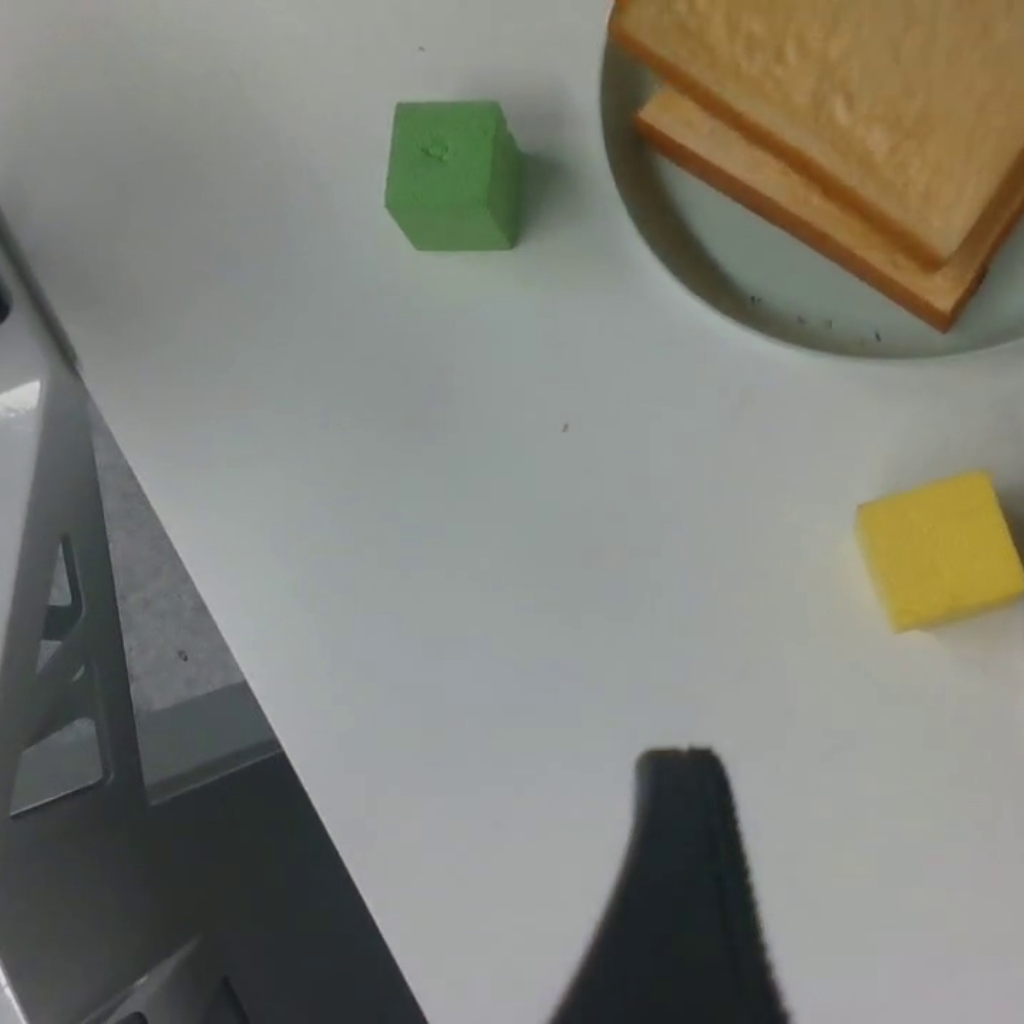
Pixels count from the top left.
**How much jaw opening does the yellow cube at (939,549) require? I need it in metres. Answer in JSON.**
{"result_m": 0.037}

